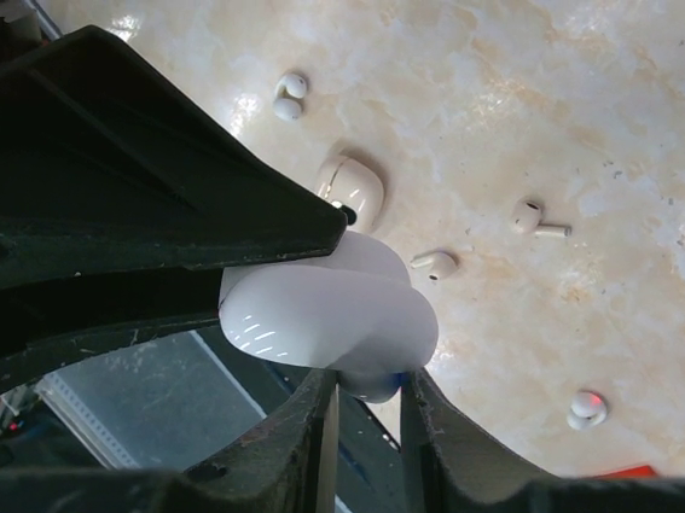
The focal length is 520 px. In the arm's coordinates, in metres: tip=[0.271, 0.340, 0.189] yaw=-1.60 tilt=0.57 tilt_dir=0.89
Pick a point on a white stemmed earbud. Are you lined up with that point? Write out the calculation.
White stemmed earbud: pixel (527, 216)
Going straight down, the gripper lands at: (523, 186)
Offset right in the image: about 0.005 m
Offset up in the image: about -0.013 m
Image right, in the arm's axes = (cos(yaw), sin(yaw)) = (cos(-1.60), sin(-1.60)) = (-0.029, -1.000)
Image up, in the arm's axes = (-sin(yaw), cos(yaw)) = (1.000, -0.029)
Move = offset right * image right + offset up * image up = 0.005 * (-0.029, -1.000) + (-0.013) * (1.000, -0.029) = (-0.013, -0.005) m
New position = tip + move = (0.271, 0.340) + (-0.013, -0.005) = (0.258, 0.335) m
Length of the move = sqrt((-0.013)^2 + (-0.005)^2) = 0.014 m
Lined up (within 0.02 m)? 0.014 < 0.02, so yes
